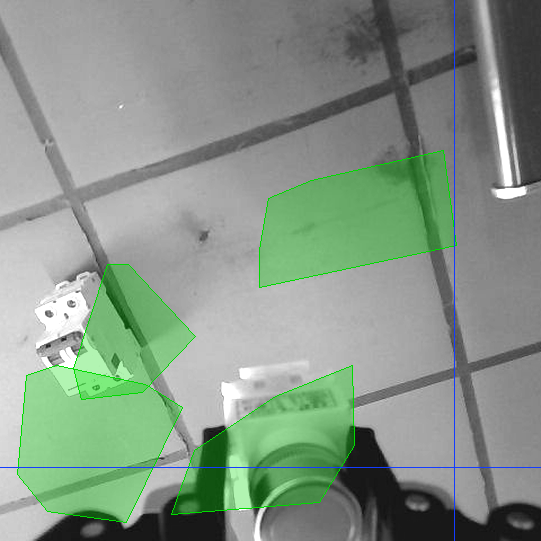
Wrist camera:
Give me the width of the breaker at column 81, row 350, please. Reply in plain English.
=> About 0.067 m across.
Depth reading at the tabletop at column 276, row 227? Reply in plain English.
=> 0.392 m from the camera.
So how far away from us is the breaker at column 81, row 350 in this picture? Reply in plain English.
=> Depth: 0.363 m.
